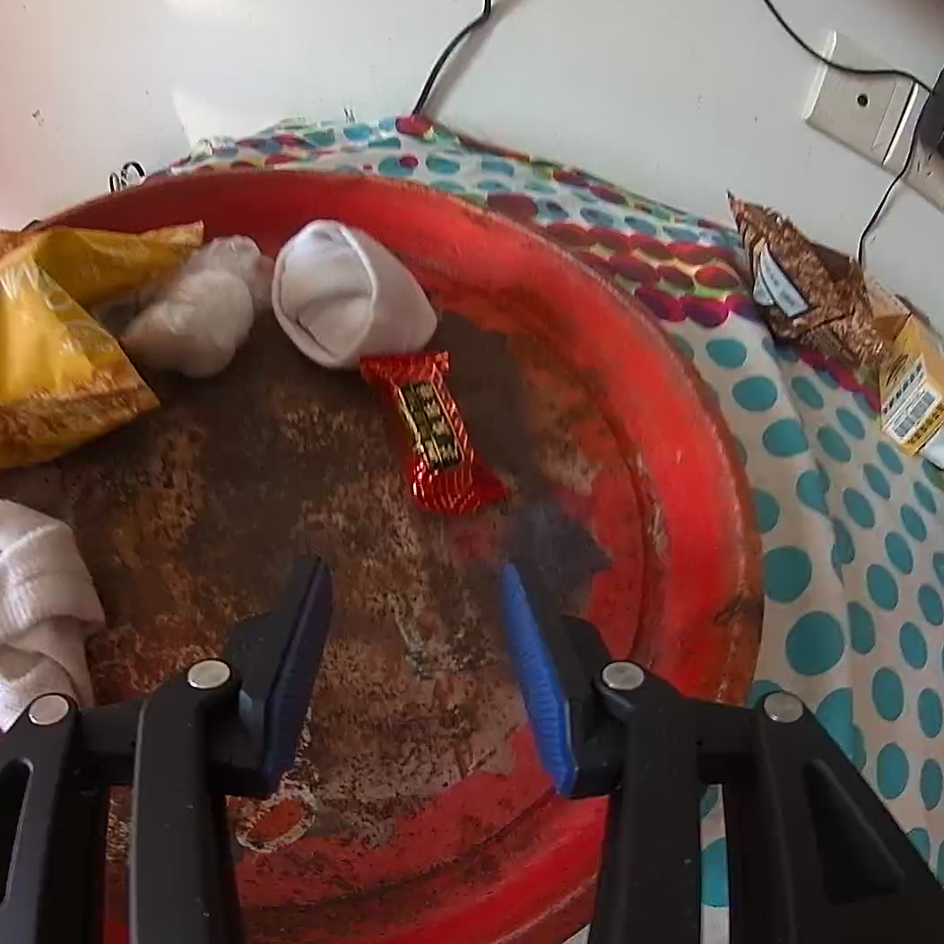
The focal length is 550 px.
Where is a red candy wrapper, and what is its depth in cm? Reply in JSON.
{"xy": [451, 477], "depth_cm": 17.4}
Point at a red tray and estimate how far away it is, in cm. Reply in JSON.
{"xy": [416, 841], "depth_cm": 11.1}
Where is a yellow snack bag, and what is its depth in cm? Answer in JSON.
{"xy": [22, 380], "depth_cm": 13.7}
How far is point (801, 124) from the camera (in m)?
0.303
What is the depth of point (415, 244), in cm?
27.0
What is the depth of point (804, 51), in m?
0.259
